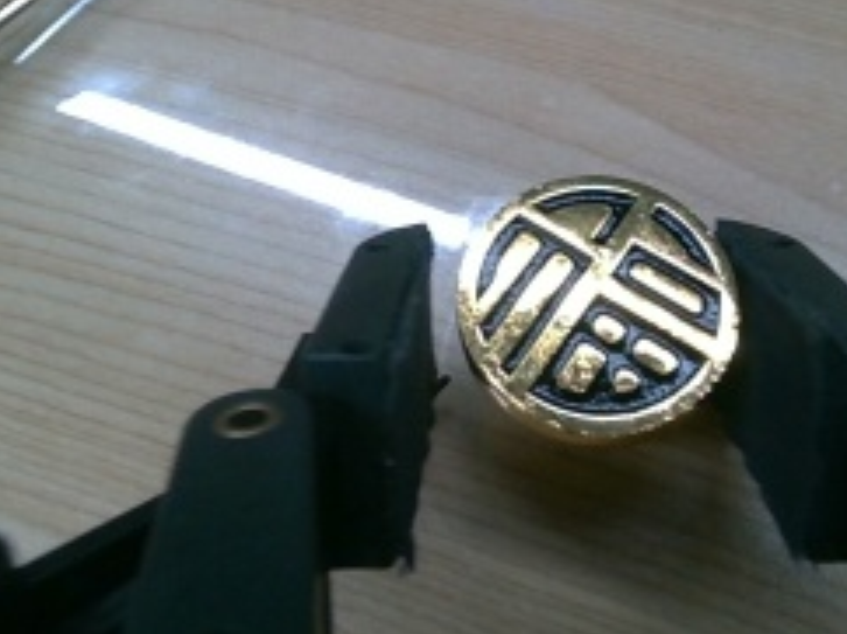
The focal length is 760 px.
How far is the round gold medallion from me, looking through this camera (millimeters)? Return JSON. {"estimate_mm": 85}
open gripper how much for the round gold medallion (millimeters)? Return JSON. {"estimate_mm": 31}
